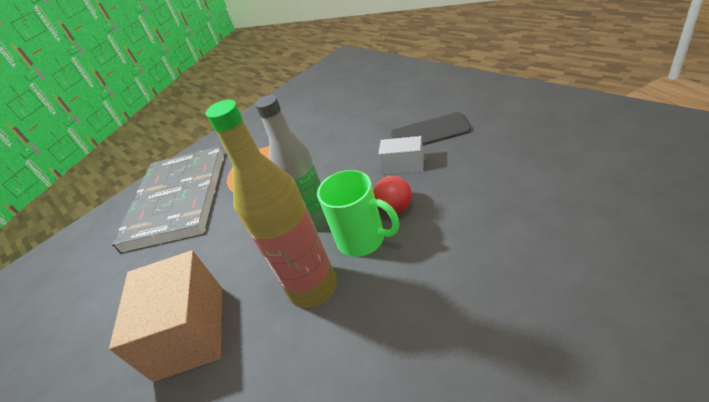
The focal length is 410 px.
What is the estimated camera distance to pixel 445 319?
0.514 meters

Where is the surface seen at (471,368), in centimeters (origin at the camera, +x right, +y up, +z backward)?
(13.2, -18.9, -46.4)

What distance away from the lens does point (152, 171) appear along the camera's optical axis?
886 millimetres

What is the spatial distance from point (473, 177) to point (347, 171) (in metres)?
0.225

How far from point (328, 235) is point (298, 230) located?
7.25 inches

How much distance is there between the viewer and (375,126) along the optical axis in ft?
2.816

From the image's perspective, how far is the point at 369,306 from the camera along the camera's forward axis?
55.1 centimetres

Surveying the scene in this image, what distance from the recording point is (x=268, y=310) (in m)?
0.585

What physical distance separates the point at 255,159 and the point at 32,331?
54.0cm

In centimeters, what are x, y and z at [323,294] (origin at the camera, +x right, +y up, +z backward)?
(-4.3, -12.8, -56.4)

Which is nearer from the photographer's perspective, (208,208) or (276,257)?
(276,257)

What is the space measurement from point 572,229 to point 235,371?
1.612ft

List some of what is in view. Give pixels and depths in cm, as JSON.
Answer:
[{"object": "bottle", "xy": [292, 157], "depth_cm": 58.0}, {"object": "block", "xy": [401, 155], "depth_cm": 70.4}, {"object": "book", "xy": [171, 201], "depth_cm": 78.9}]

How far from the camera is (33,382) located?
1.932 ft

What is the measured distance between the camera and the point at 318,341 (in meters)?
0.532

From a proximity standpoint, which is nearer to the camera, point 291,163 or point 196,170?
point 291,163

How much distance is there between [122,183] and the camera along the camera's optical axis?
259.0 cm
